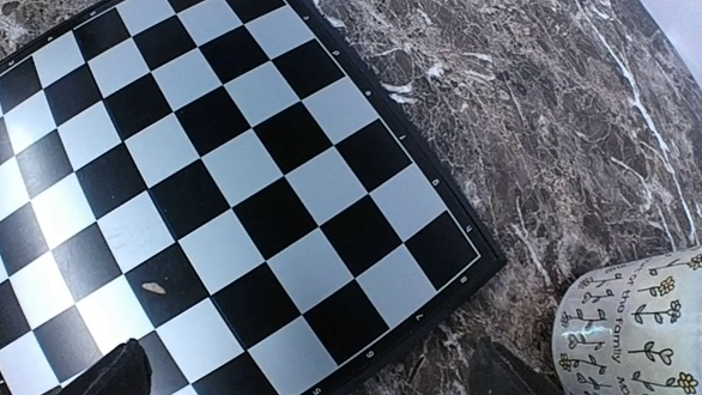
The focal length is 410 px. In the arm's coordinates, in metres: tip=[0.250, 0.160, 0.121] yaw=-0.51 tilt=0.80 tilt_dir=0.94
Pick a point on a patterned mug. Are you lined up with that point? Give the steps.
Patterned mug: at (628, 318)
Where the gripper would land if it went straight down: (285, 341)
Error right in the picture ≈ 0.161 m
Error up in the picture ≈ -0.005 m (measured parallel to the ground, though from here the point appears above the landing spot)
Picture right, in the arm's axes = (cos(yaw), sin(yaw)) = (cos(-0.51), sin(-0.51)) = (0.873, -0.488)
Picture up, in the arm's axes = (-sin(yaw), cos(yaw)) = (0.488, 0.873)
Move = error right × picture right + error up × picture up = 0.161 × (0.873, -0.488) + (-0.005) × (0.488, 0.873) = (0.138, -0.083) m
Goal = tip + move = (0.250, 0.160) + (0.138, -0.083) = (0.388, 0.077) m
Distance to move = √(0.138² + (-0.083)²) = 0.161 m
Lined up (within 0.02 m)? 0.161 ≥ 0.02, so no
